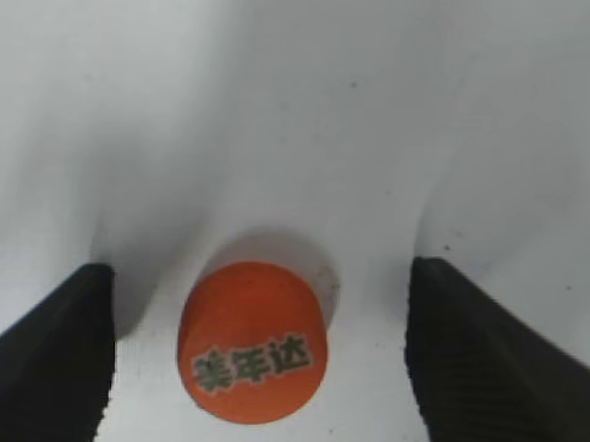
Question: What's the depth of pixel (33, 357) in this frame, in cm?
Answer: around 8.4 cm

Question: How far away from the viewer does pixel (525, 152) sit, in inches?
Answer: around 4.5 in

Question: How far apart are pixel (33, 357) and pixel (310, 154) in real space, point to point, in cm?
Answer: around 5.8 cm

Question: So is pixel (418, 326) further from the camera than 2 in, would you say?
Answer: yes

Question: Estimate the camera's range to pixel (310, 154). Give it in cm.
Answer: around 11.2 cm

